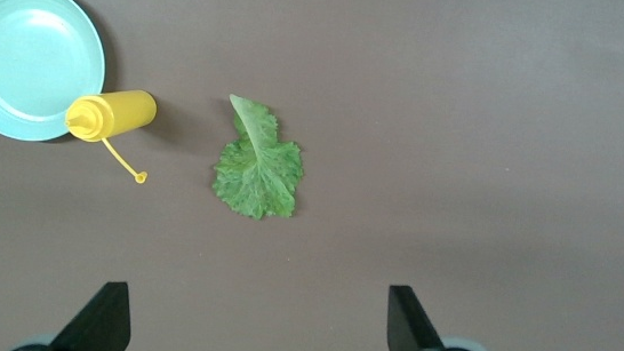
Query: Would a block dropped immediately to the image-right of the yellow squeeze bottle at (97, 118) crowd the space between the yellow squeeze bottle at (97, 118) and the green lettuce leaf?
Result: Yes
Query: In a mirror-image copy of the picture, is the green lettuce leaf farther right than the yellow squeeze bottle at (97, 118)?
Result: No
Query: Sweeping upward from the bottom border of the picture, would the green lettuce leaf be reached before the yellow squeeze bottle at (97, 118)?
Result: Yes
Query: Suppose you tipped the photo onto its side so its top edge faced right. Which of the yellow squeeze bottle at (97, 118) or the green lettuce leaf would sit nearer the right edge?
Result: The yellow squeeze bottle
